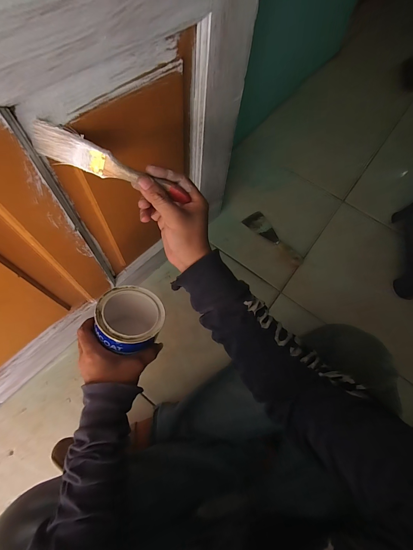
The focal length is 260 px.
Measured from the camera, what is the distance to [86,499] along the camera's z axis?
277 millimetres

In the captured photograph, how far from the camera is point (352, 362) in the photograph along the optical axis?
0.419 meters

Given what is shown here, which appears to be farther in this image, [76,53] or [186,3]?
[186,3]

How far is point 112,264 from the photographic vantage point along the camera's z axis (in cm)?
52.1

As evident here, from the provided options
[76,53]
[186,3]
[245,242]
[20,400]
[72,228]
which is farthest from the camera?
[245,242]

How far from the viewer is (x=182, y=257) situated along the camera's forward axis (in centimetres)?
32.1

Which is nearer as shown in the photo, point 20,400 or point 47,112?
point 47,112

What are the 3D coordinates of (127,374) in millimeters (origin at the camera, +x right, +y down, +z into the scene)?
(-107, 135, 349)

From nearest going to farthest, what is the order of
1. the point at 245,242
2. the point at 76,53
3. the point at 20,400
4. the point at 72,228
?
the point at 76,53 → the point at 72,228 → the point at 20,400 → the point at 245,242

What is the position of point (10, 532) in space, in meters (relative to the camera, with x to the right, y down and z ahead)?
(-0.221, 0.291, 0.292)

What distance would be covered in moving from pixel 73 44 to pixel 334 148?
100.6cm

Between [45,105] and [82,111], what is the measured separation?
36 millimetres

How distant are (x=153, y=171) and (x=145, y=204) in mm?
39

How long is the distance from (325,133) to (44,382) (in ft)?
3.973

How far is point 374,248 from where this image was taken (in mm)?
743

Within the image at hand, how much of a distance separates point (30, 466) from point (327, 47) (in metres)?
1.852

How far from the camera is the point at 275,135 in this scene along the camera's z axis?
3.286ft

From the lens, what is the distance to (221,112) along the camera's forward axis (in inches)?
17.67

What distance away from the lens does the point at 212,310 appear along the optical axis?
32.9 centimetres

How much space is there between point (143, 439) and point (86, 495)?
19.8 centimetres

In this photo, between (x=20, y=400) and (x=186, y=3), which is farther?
(x=20, y=400)

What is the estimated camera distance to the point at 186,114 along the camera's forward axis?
1.330ft

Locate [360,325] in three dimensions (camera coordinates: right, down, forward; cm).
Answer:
(47.6, 15.7, 80.1)
